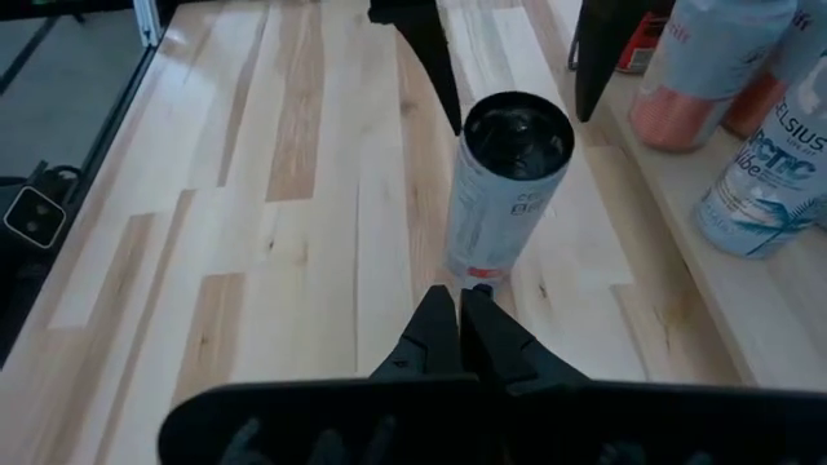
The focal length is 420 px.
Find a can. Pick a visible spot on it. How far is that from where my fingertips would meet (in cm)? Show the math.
Where the fingertips would meet: pixel (459, 306), depth: about 10.9 cm
Can: pixel (514, 149), depth: about 21.4 cm
Ahead = object depth - fingertip depth = 21.4 - 10.9 = 10.5 cm
Right of the fingertips: about 3.8 cm
Down from the fingertips: about -6.3 cm
Straight-line distance = sqrt(ahead^2 + right^2 + down^2) = sqrt(10.5^2 + 3.8^2 + (-6.3)^2) = 12.8 cm
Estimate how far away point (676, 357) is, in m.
0.293
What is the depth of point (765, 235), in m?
0.259
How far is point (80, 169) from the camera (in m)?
0.431
